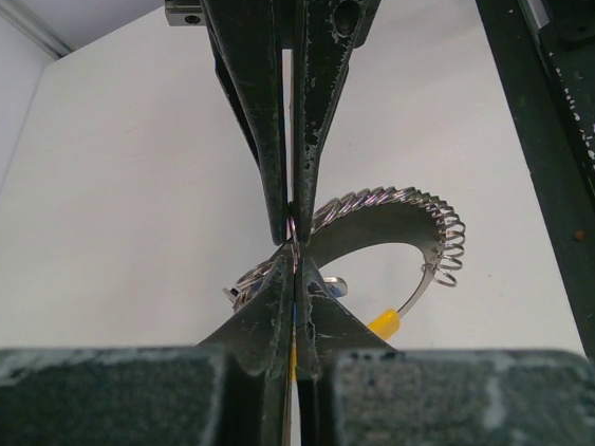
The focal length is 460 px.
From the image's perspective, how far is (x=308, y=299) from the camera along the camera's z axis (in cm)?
10.5

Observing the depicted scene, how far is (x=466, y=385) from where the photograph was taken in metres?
0.032

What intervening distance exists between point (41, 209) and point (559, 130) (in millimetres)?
615

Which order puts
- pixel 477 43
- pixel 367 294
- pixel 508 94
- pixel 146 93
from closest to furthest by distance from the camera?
pixel 367 294, pixel 508 94, pixel 477 43, pixel 146 93

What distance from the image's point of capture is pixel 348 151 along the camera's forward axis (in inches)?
16.54

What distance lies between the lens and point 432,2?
45.3cm

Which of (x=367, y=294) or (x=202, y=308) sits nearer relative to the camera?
(x=367, y=294)

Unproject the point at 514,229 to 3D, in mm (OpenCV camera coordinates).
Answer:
(155, 5, 324)

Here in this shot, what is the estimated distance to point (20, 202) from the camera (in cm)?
65.4

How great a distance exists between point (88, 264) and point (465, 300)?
412 mm

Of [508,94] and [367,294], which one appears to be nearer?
[367,294]

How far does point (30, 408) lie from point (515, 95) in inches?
16.33

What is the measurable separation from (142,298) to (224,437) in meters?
0.458

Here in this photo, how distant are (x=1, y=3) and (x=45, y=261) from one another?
0.482 m

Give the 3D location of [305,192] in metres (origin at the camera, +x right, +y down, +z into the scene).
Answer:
(0.003, -0.010, 0.149)

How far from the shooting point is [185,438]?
0.099 ft

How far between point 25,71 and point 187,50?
0.354 metres

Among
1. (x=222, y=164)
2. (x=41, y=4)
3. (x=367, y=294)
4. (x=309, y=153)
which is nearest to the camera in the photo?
(x=309, y=153)

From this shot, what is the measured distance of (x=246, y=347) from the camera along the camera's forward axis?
0.258 feet

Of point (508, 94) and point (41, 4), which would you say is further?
point (41, 4)

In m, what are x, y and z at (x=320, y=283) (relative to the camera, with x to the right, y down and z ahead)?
(0.006, 0.016, 0.118)

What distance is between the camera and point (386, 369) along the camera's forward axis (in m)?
0.033

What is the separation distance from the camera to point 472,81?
0.392m
